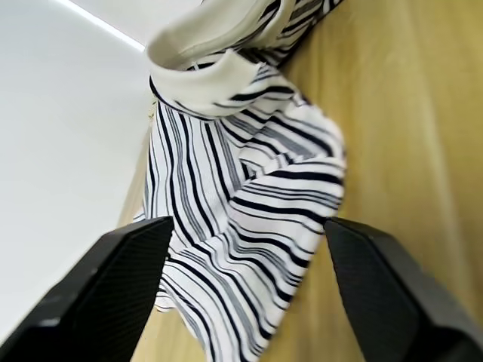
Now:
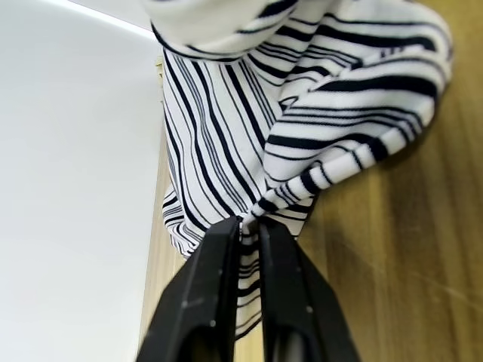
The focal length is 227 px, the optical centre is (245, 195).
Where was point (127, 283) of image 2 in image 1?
hidden
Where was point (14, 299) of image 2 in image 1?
out of view
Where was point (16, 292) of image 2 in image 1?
out of view
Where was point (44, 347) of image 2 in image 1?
out of view
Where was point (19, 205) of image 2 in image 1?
out of view
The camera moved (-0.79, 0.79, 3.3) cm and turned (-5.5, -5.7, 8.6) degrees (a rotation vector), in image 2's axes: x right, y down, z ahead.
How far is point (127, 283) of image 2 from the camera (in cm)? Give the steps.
Same point in image 1: hidden, so can't triangulate
Depth ≈ 61.4 cm
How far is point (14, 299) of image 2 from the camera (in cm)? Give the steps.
Same point in image 1: out of view, so can't triangulate
Depth ≈ 49.7 cm
